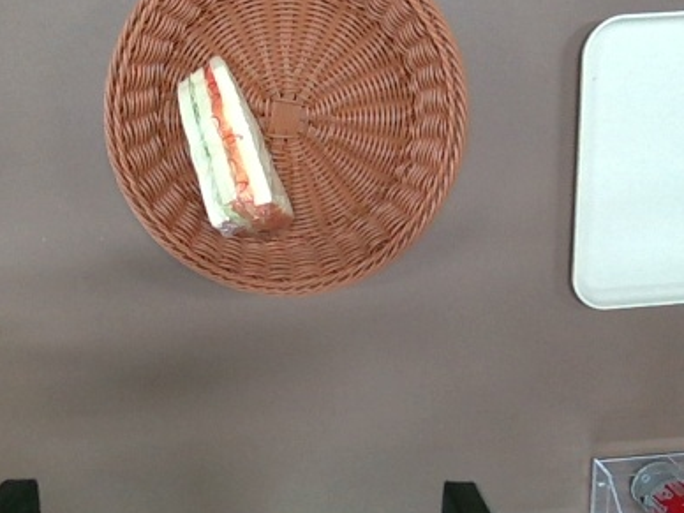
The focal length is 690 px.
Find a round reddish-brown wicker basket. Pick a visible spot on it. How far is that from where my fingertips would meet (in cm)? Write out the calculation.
Where the fingertips would meet: pixel (246, 492), depth ≈ 16.3 cm
Round reddish-brown wicker basket: pixel (341, 53), depth ≈ 57.4 cm
Ahead = object depth - fingertip depth = 57.4 - 16.3 = 41.1 cm
Right of the fingertips ≈ 4.9 cm
Down from the fingertips ≈ -23.7 cm
Distance = sqrt(ahead^2 + right^2 + down^2) = sqrt(41.1^2 + 4.9^2 + (-23.7)^2) = 47.7 cm
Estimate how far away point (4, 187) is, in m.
0.61
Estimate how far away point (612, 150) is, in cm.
61.7
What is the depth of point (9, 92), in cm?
59.1
